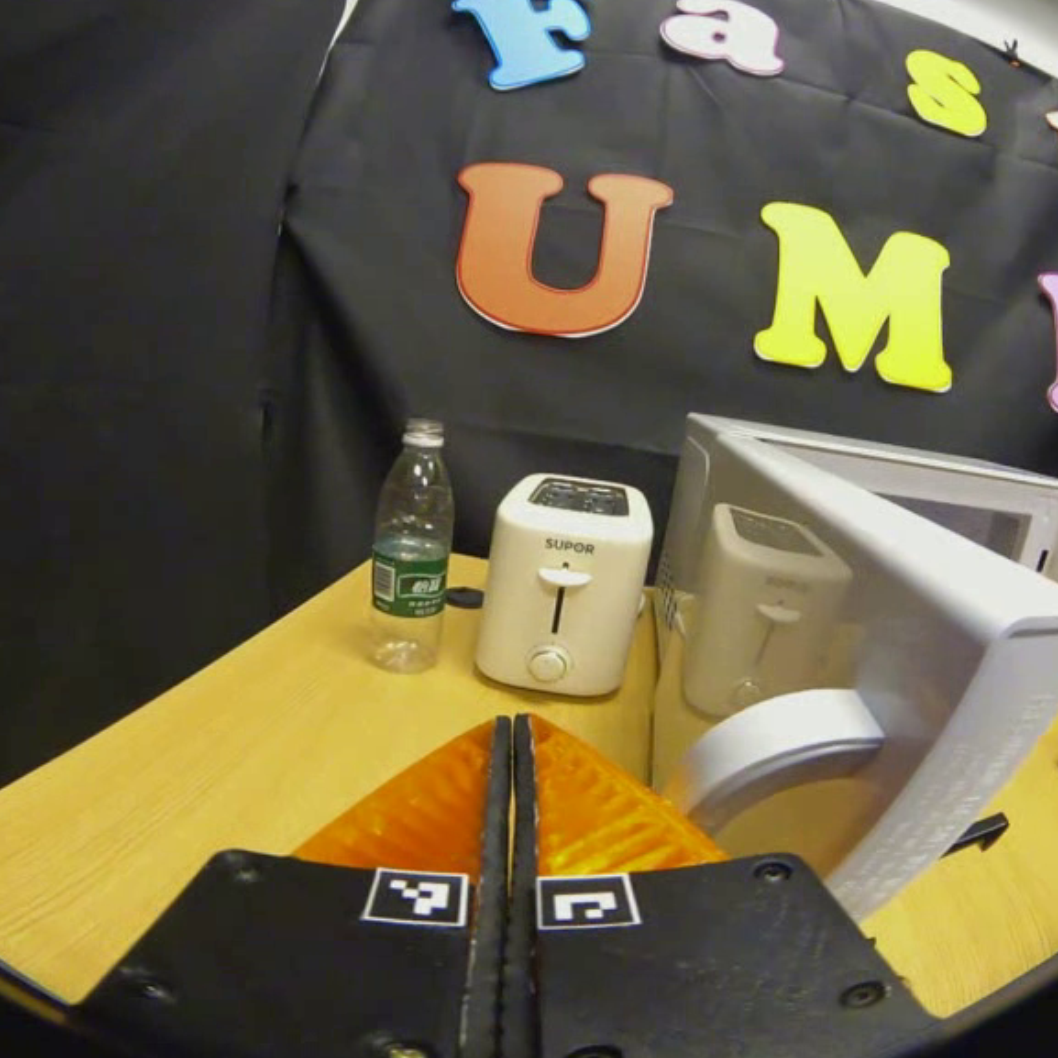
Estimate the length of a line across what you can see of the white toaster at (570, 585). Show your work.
Physical size ≈ 11.3 cm
Edges: (488, 573), (644, 597)
Apparent size = sqrt((644 - 488)^2 + (597 - 573)^2) = 158 px
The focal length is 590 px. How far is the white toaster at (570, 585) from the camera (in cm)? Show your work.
Distance from the camera = focal length * physical size / apparent size = 590 * 11.3 / 158 = 42.2 cm
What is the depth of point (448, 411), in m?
0.784
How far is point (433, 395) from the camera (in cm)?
78.0
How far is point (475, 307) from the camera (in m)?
0.781
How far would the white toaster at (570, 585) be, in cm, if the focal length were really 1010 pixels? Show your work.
Distance from the camera = focal length * physical size / apparent size = 1010 * 11.3 / 158 = 72.2 cm
